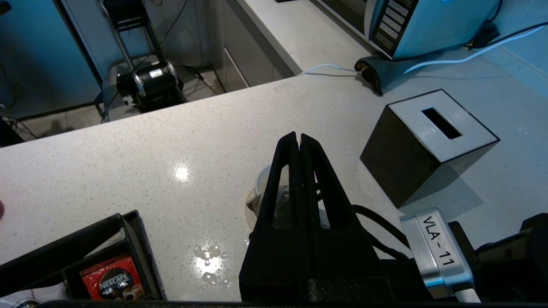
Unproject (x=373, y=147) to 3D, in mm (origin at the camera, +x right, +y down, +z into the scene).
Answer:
(192, -24, 539)

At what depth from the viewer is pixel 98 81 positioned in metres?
1.614

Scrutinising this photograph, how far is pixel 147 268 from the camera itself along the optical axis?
0.396 metres

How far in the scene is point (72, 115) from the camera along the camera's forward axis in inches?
64.79

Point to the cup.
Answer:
(262,179)

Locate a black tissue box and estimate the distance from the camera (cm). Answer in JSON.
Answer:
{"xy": [428, 141], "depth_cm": 42.6}

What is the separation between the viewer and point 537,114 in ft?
2.447

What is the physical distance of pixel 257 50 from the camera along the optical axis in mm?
1058

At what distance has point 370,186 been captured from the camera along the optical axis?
1.839 feet

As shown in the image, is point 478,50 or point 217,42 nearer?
point 478,50

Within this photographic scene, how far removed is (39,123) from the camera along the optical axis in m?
1.589

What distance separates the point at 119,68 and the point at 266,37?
1101 mm

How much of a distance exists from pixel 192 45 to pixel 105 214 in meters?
1.504

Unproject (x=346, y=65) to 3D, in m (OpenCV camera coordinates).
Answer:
(0.207, -0.269, 0.791)

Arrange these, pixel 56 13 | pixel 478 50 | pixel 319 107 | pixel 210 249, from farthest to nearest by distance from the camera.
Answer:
pixel 56 13 > pixel 478 50 > pixel 319 107 > pixel 210 249

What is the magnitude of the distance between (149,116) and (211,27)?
1.172 m

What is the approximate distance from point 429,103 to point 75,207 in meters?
0.645

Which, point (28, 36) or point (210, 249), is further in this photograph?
point (28, 36)

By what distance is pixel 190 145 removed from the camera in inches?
22.99

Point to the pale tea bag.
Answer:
[256,200]
